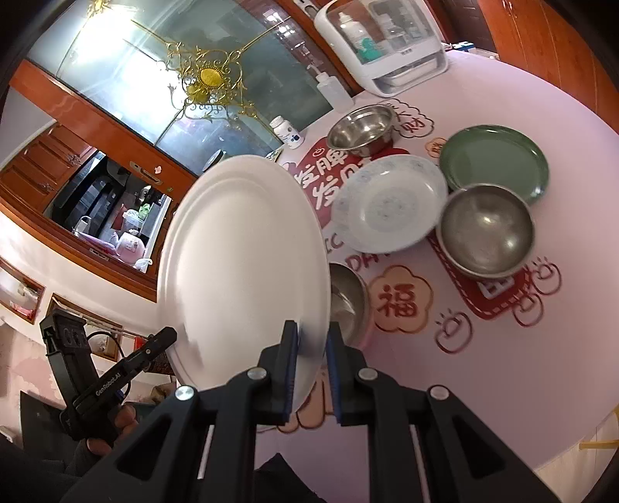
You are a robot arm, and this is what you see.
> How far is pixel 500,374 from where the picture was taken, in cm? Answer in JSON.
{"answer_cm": 16.2}
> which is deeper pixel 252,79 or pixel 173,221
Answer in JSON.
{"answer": "pixel 252,79"}
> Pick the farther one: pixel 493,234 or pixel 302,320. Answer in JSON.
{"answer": "pixel 493,234"}
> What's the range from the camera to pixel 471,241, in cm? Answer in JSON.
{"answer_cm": 20.6}
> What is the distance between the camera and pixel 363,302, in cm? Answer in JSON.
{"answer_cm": 23.0}
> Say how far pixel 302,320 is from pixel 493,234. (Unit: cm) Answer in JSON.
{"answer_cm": 22.2}
